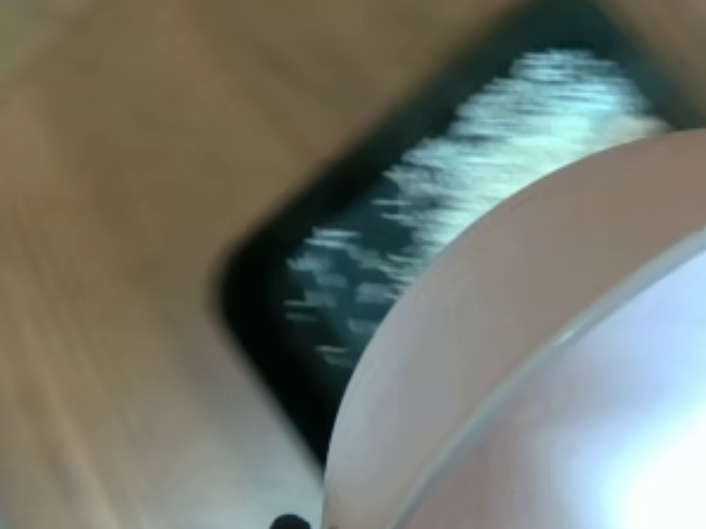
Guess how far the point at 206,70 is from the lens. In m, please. Around 0.361 m.
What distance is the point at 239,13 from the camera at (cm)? Around 35.7 cm.
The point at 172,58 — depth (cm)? Around 36.7 cm.
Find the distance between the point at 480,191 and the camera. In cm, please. Around 31.7 cm.
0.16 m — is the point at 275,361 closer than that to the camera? No.
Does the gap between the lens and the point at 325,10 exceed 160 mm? Yes.
